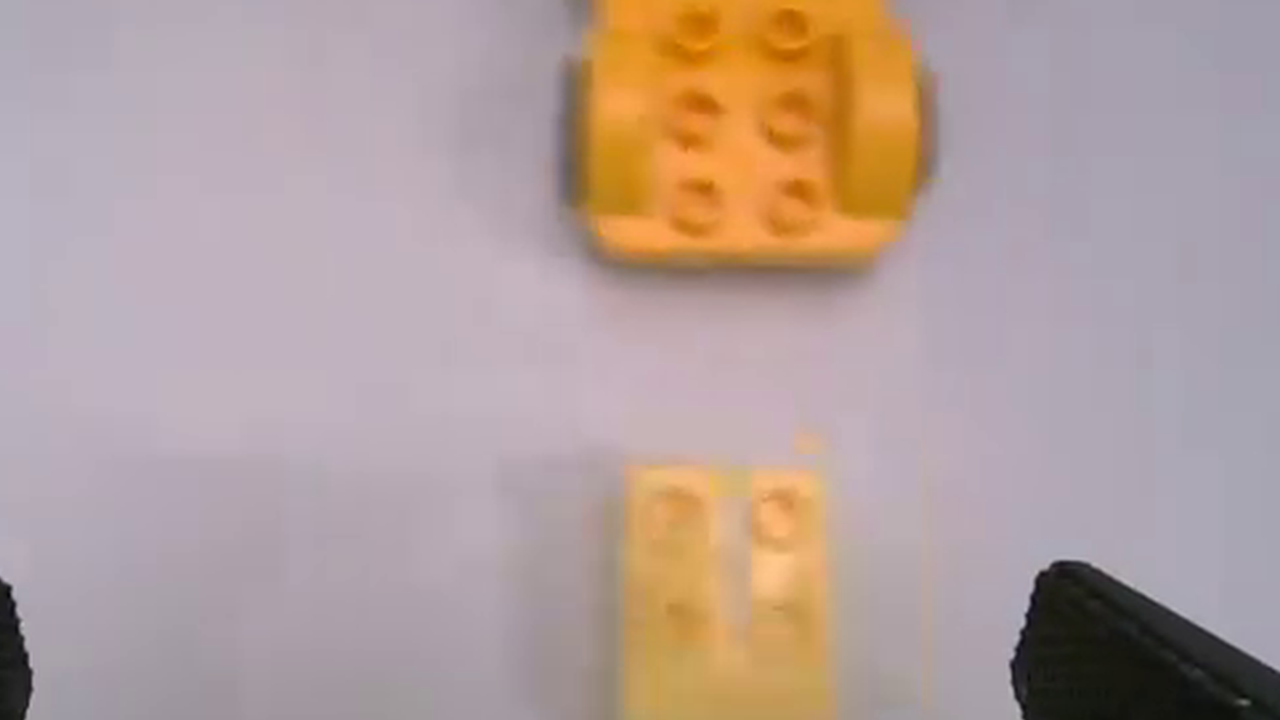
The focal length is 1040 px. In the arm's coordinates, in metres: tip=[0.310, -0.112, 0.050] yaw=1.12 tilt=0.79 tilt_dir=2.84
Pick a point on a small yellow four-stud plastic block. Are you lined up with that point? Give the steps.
Small yellow four-stud plastic block: at (723, 567)
Where the gripper would land, going straight down: (601, 613)
Offset right in the picture ≈ 0.020 m
Offset up in the picture ≈ 0.006 m
Picture right, in the arm's axes = (cos(yaw), sin(yaw)) = (cos(1.12), sin(1.12)) = (0.436, 0.900)
Picture up, in the arm's axes = (-sin(yaw), cos(yaw)) = (-0.900, 0.436)
Move = offset right × picture right + offset up × picture up = 0.020 × (0.436, 0.900) + 0.006 × (-0.900, 0.436) = (0.003, 0.021) m
New position = tip + move = (0.310, -0.112) + (0.003, 0.021) = (0.313, -0.091) m
Length of the move = √(0.003² + 0.021²) = 0.021 m
Lined up (within 0.02 m)? 0.021 ≥ 0.02, so no
